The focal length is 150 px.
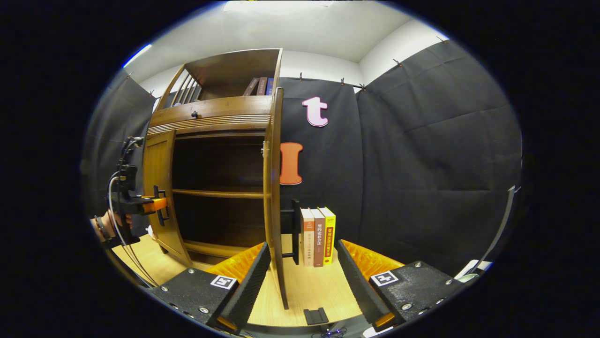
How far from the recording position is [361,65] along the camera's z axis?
175.1cm

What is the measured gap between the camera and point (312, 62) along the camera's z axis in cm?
169.8

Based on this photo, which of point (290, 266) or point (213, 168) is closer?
point (290, 266)

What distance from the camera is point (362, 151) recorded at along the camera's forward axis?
3.708 ft

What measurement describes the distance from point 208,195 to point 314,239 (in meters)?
0.450

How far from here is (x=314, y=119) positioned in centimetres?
111.6

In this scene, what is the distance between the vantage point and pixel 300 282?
1.471 feet

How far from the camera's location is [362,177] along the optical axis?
3.651 feet

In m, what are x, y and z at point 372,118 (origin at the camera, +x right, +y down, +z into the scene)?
(0.575, -0.494, 1.038)

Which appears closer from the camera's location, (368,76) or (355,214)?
(355,214)

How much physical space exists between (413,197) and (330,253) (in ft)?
1.908

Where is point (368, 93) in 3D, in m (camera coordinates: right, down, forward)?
(0.610, -0.812, 1.074)

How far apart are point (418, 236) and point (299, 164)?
0.980 metres

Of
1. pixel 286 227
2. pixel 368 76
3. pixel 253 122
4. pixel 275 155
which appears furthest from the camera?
pixel 368 76

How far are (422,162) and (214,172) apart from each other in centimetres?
117.4

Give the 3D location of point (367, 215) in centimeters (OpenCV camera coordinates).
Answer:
(51.2, 37.4, 102.8)

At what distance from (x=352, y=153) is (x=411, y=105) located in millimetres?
633

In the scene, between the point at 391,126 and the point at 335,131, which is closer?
the point at 391,126

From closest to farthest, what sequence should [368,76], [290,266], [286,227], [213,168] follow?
[290,266] → [213,168] → [286,227] → [368,76]

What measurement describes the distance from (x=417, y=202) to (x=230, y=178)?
106.6 cm

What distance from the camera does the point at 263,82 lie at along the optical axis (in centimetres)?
70.9

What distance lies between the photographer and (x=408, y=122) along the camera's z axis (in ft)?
2.366

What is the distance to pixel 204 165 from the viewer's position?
0.726 metres
